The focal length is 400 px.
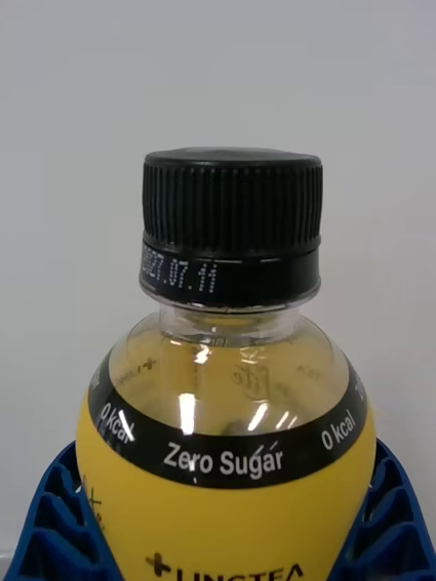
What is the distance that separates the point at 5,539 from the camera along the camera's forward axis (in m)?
0.32

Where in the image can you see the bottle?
(230,467)

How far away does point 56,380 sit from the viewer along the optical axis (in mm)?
271

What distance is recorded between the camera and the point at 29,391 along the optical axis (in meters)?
0.28

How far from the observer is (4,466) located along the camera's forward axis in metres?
0.30

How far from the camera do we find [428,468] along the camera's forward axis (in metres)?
0.23

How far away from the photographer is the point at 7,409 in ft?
0.94

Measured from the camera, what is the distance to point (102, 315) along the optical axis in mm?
253
